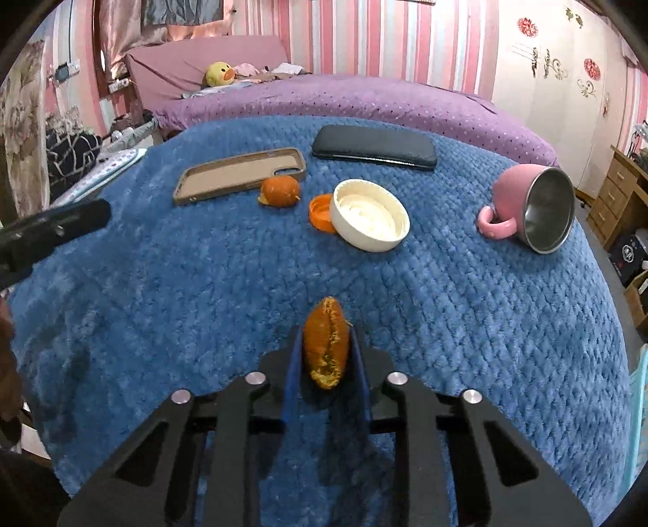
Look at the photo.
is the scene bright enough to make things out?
Yes, the room is well lit and the items are easy to see.
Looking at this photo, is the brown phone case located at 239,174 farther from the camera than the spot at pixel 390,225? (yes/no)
Yes.
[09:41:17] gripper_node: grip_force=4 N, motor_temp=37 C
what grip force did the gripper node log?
The logged grip force was 4 N.
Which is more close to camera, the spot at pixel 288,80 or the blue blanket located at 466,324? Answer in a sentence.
The spot at pixel 288,80 and the blue blanket located at 466,324 differ in depth, and the closer of them is the blue blanket located at 466,324.
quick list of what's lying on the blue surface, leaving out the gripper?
pink mug, small white bowl, orange ring-like piece, brown tray-like case, dark flat case, two brownish-orange food-like pieces
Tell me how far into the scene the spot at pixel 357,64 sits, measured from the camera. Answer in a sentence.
The spot at pixel 357,64 lies at roughly 79.1 in from the camera.
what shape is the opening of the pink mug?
round
